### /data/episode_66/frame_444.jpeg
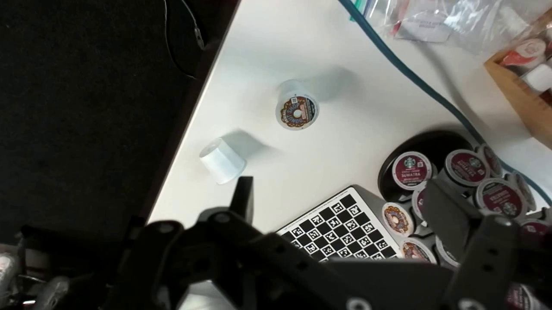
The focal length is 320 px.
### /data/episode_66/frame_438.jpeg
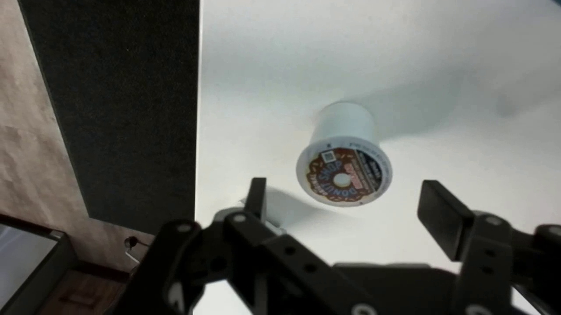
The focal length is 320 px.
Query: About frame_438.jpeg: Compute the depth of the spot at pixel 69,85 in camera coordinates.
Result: Roughly 137.8 cm.
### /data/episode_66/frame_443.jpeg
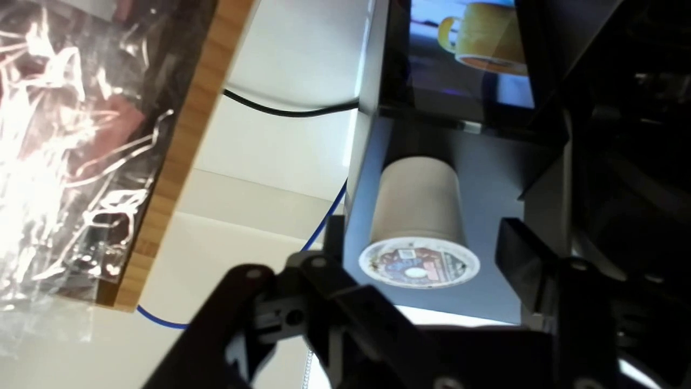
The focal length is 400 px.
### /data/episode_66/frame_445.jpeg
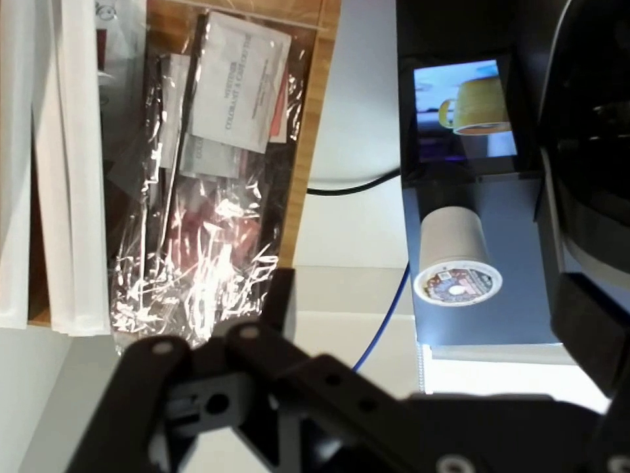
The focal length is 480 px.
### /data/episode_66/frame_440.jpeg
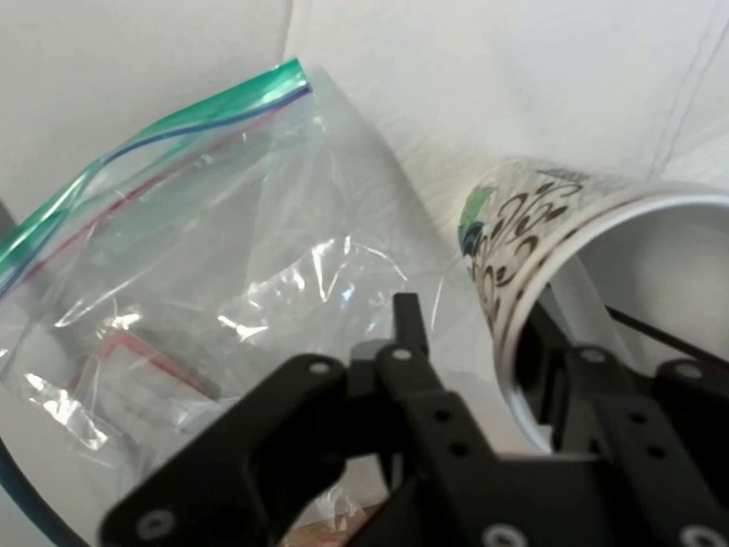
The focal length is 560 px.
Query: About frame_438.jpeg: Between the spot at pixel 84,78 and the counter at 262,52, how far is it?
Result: Roughly 144.4 cm.
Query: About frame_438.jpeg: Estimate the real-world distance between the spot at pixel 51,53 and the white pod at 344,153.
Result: Roughly 153.8 cm.
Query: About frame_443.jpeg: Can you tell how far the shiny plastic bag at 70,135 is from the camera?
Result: Roughly 12.3 cm.
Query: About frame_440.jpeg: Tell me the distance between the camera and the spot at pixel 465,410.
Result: Roughly 10.0 cm.
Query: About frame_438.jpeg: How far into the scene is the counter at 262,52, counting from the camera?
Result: Roughly 18.1 cm.
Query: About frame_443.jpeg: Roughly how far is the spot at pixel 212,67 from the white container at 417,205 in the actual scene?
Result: Roughly 9.3 cm.
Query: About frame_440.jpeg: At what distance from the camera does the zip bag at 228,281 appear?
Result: Roughly 24.8 cm.
